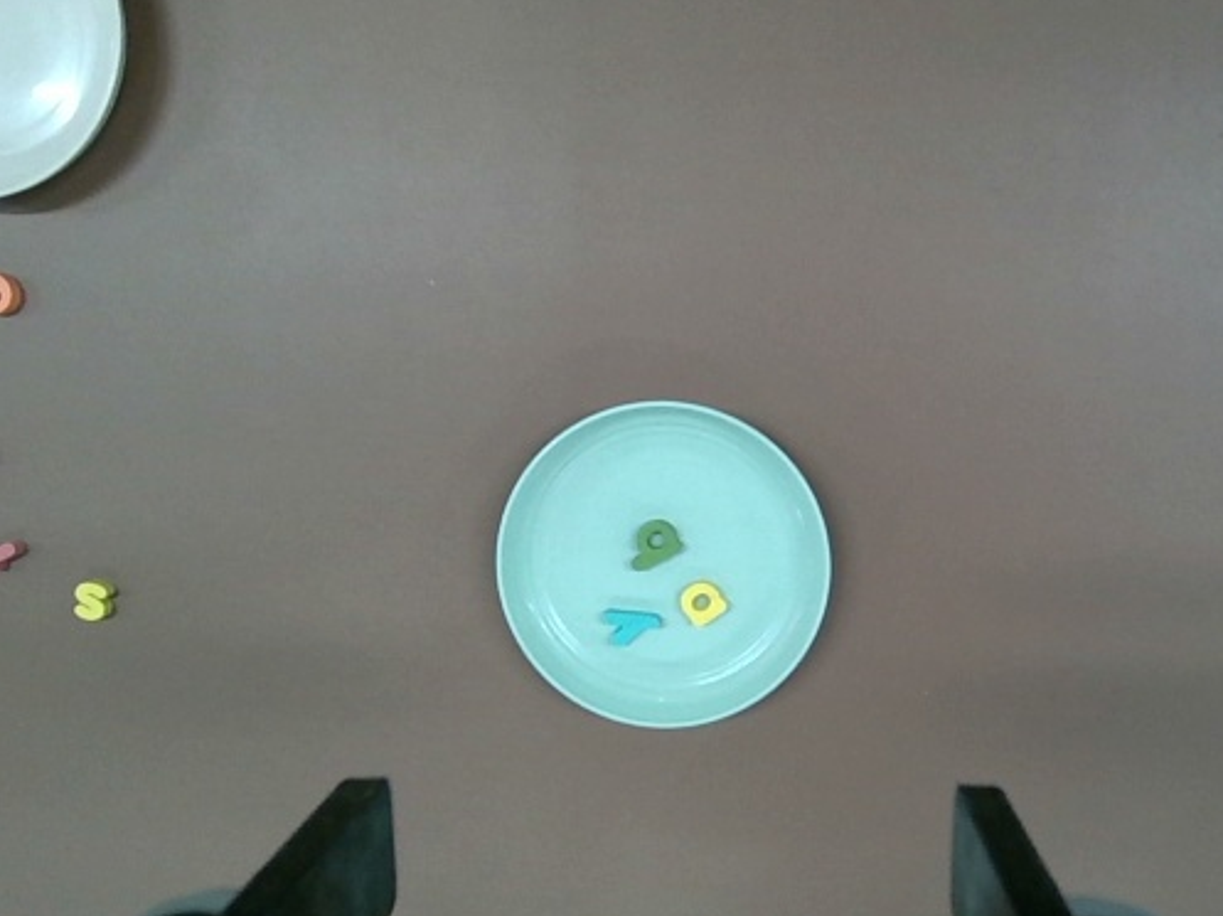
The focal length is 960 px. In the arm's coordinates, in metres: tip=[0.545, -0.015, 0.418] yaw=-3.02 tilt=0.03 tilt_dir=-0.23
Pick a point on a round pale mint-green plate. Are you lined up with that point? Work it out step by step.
Round pale mint-green plate: pixel (631, 466)
Spot straight below the gripper: (742, 486)
Error right in the image ≈ -0.067 m
Error up in the image ≈ 0.013 m
Image right, in the arm's axes = (cos(yaw), sin(yaw)) = (cos(-3.02), sin(-3.02)) = (-0.993, -0.121)
Image up, in the arm's axes = (-sin(yaw), cos(yaw)) = (0.121, -0.993)
Move = error right · image right + error up · image up = -0.067 · (-0.993, -0.121) + 0.013 · (0.121, -0.993) = (0.068, -0.005) m
New position = tip + move = (0.545, -0.015) + (0.068, -0.005) = (0.613, -0.020) m
Distance to move = √(0.068² + (-0.005)²) = 0.068 m
Lined up (within 0.02 m)? 0.068 ≥ 0.02, so no
